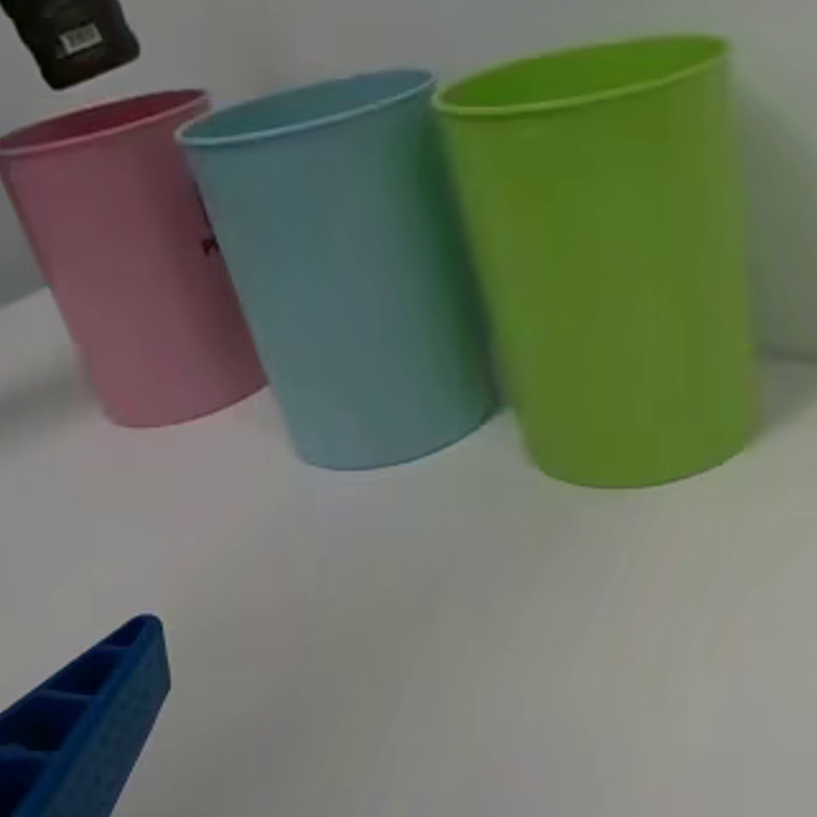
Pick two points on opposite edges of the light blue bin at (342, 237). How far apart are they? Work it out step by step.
True size ≈ 26.7 cm
Opposite edges: (301, 87), (388, 464)
Size in the image = √((388 - 301)² + (464 - 87)²) = 387 px
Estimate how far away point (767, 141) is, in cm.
58.1
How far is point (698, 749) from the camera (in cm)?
39.4
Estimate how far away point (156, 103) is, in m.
0.749
